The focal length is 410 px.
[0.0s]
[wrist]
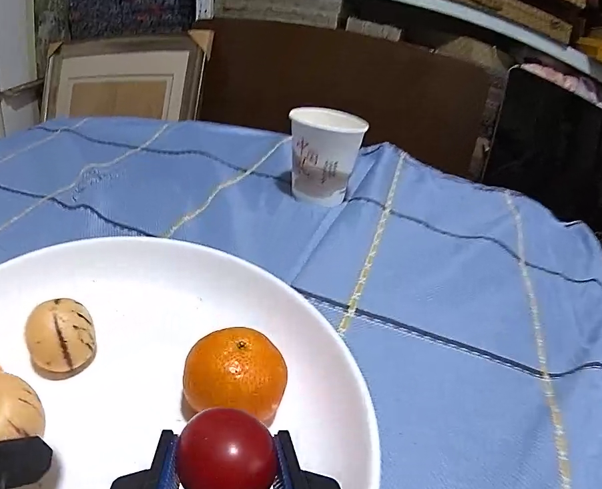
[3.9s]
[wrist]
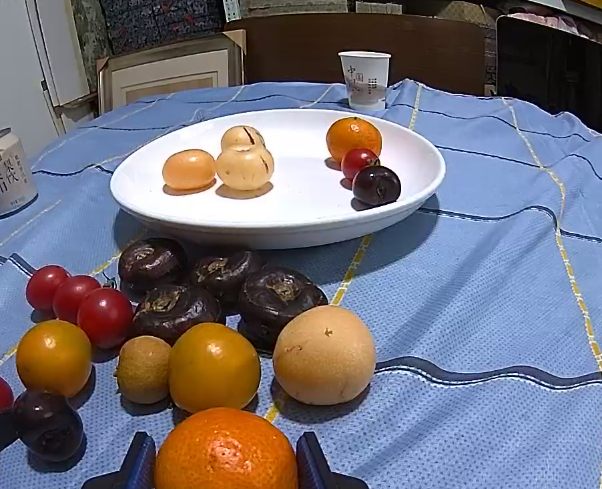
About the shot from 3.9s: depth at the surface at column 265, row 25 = 134.2 centimetres
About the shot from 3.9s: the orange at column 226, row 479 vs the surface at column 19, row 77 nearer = the orange at column 226, row 479
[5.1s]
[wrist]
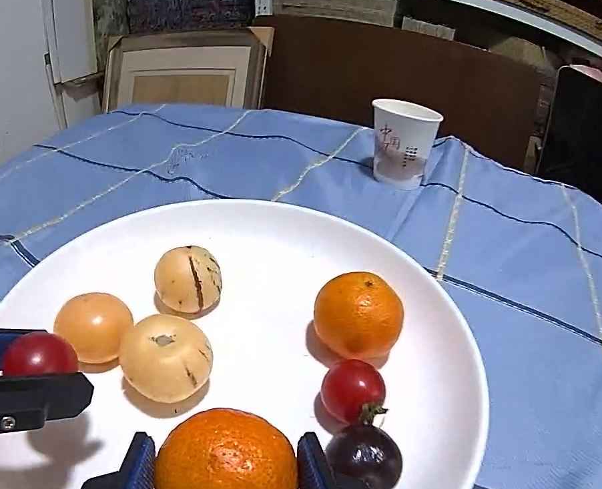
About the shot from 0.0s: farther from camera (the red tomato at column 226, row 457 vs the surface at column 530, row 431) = the surface at column 530, row 431
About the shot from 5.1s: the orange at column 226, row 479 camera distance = 9.4 centimetres
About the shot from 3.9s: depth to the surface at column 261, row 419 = 11.4 centimetres
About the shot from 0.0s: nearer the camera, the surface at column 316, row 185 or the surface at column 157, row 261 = the surface at column 157, row 261
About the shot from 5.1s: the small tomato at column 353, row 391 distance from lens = 16.7 centimetres
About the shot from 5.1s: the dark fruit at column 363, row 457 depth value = 13.9 centimetres
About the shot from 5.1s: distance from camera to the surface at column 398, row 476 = 14.0 centimetres
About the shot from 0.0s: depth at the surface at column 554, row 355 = 27.6 centimetres
